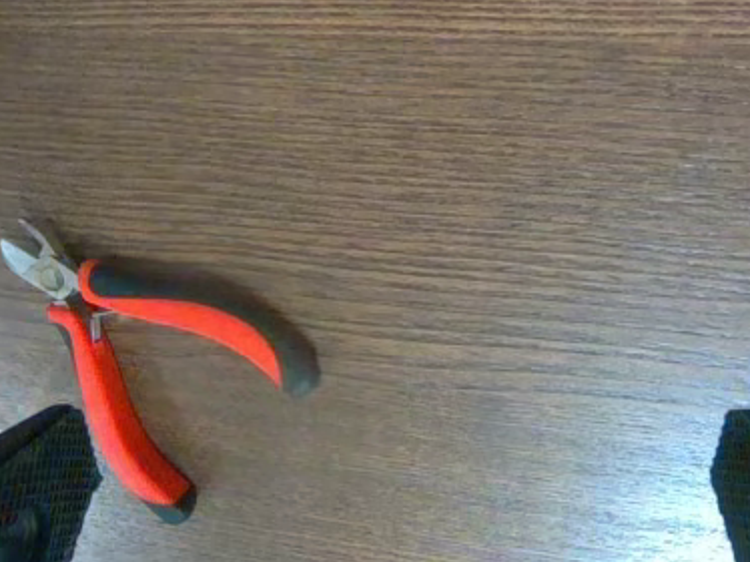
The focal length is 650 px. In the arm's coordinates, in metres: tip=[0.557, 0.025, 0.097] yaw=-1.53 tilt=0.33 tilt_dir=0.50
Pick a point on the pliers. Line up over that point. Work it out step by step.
Pliers: at (93, 290)
Spot straight below the gripper: (450, 271)
Error right in the picture ~ -0.110 m
Error up in the picture ~ -0.008 m
Picture right, in the arm's axes = (cos(yaw), sin(yaw)) = (cos(-1.53), sin(-1.53)) = (0.041, -0.999)
Picture up, in the arm's axes = (-sin(yaw), cos(yaw)) = (0.999, 0.041)
Move = error right * picture right + error up * picture up = -0.110 * (0.041, -0.999) + (-0.008) * (0.999, 0.041) = (-0.013, 0.110) m
Goal = tip + move = (0.557, 0.025) + (-0.013, 0.110) = (0.544, 0.135) m
Length of the move = sqrt((-0.013)**2 + 0.110**2) = 0.111 m
Lined up already (within 0.02 m)? 0.111 >= 0.02, so no
